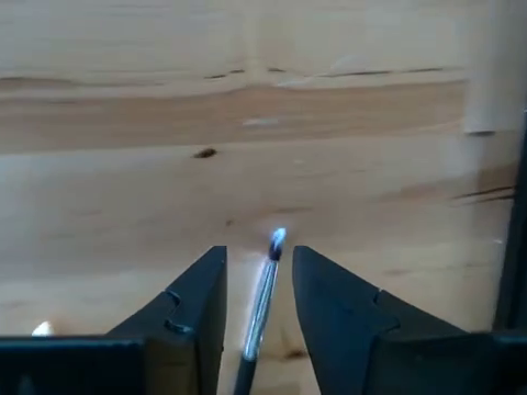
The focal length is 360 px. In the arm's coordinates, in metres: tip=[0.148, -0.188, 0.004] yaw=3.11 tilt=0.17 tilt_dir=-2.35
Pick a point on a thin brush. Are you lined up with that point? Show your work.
Thin brush: at (267, 279)
Going straight down, the gripper lands at: (254, 237)
Error right in the picture ≈ 0.006 m
Error up in the picture ≈ -0.017 m
Picture right, in the arm's axes = (cos(yaw), sin(yaw)) = (cos(3.11), sin(3.11)) = (-1.000, 0.032)
Picture up, in the arm's axes = (-sin(yaw), cos(yaw)) = (-0.032, -1.000)
Move = error right · picture right + error up · picture up = 0.006 · (-1.000, 0.032) + (-0.017) · (-0.032, -1.000) = (-0.005, 0.017) m
Goal = tip + move = (0.148, -0.188) + (-0.005, 0.017) = (0.143, -0.171) m
Distance to move = √((-0.005)² + 0.017²) = 0.018 m
Lined up (within 0.02 m)? 0.018 < 0.02, so yes
